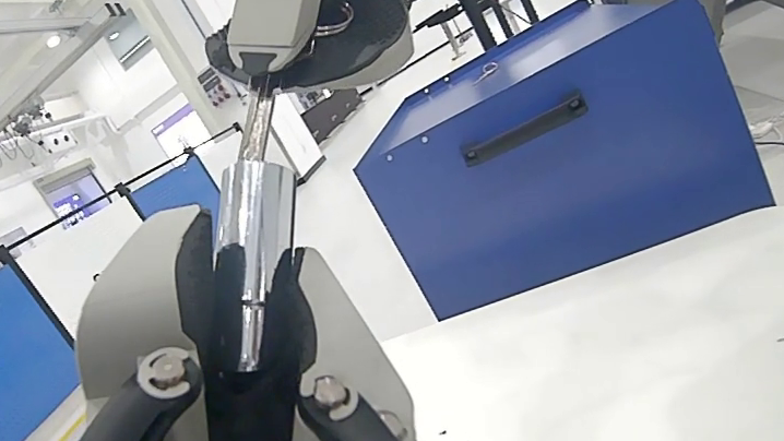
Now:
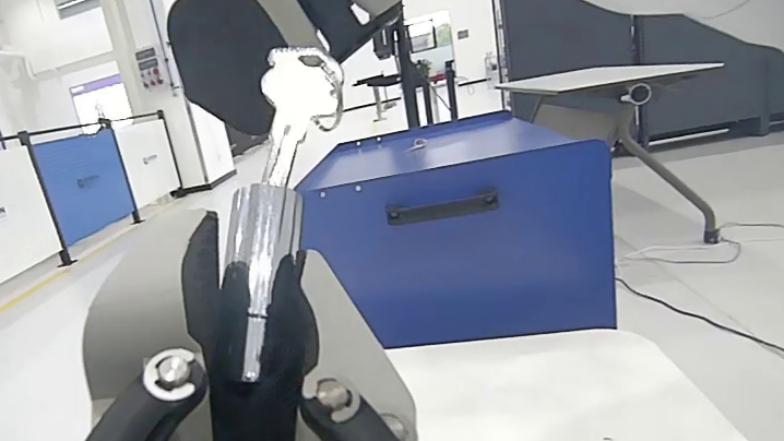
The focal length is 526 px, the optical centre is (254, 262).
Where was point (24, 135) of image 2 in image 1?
[121, 187]
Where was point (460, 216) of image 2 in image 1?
[547, 133]
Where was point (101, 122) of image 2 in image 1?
[186, 152]
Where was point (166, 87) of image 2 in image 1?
[234, 99]
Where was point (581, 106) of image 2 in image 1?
out of view
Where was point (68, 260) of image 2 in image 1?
hidden
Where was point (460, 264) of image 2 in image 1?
[563, 185]
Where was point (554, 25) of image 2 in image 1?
out of view
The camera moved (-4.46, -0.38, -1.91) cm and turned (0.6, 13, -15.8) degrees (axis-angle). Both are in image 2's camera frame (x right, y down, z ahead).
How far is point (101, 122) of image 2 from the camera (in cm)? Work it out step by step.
Match in image 1: (186, 152)
Lens distortion: small
Without the rotation = (186, 152) rotated by (-0.6, -13, 15.8) degrees = (95, 120)
Shift in x = 95 − 101 = -6 px, too small to triangulate
Depth ≈ 523.7 cm
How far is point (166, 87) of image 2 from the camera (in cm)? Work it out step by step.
Match in image 1: (234, 99)
Lens distortion: small
Without the rotation = (234, 99) rotated by (-0.6, -13, 15.8) degrees = (159, 85)
Shift in x = 159 − 166 = -7 px, too small to triangulate
Depth ≈ 546.3 cm
